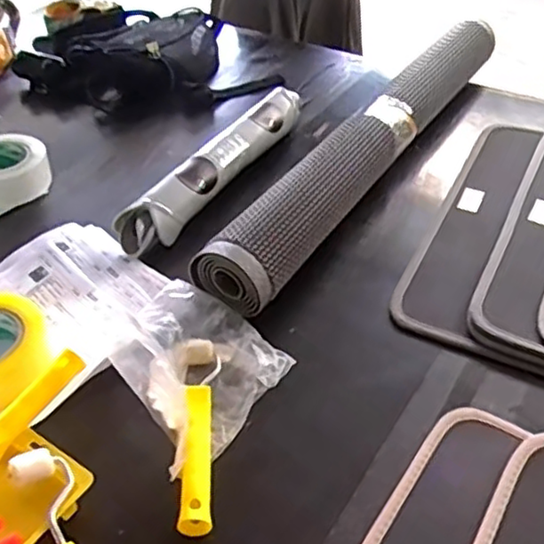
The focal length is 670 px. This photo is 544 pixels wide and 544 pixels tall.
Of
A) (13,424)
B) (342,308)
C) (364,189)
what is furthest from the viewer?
(364,189)

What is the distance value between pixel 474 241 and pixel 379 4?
1.52 metres

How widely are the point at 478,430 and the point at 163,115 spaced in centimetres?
63.6

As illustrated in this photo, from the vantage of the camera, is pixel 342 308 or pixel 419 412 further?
pixel 342 308

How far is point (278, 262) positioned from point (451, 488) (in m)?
0.30

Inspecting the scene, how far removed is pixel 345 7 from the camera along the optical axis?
1409 mm

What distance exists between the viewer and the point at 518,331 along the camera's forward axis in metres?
0.70

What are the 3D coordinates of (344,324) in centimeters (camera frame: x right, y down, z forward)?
(7.8, 5.6, 72.7)

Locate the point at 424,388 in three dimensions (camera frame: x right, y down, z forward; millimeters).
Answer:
(151, 114, 671)

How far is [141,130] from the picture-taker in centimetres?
97.4

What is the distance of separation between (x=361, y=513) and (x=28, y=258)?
16.89 inches

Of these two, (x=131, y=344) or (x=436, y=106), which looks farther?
(x=436, y=106)

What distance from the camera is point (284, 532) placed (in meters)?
0.56

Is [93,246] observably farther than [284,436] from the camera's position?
Yes

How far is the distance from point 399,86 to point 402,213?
0.710 feet

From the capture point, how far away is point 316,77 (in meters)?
1.09

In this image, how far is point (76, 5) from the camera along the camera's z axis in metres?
1.05

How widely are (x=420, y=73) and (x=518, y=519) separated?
645 millimetres

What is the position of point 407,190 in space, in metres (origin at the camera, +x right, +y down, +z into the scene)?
(0.180, -0.108, 0.888)

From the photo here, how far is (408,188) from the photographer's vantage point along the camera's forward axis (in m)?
0.89

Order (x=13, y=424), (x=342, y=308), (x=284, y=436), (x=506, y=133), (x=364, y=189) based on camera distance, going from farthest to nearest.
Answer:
(x=506, y=133)
(x=364, y=189)
(x=342, y=308)
(x=284, y=436)
(x=13, y=424)

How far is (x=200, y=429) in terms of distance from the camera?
0.60 meters

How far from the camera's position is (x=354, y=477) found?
598 millimetres
